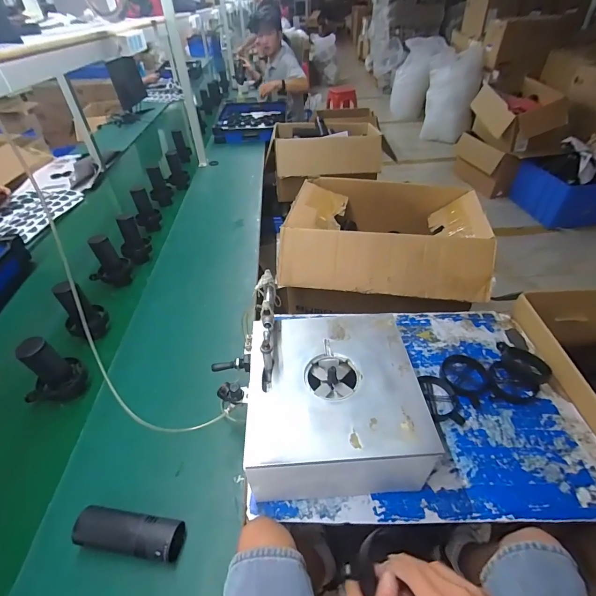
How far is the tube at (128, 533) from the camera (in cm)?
53.7
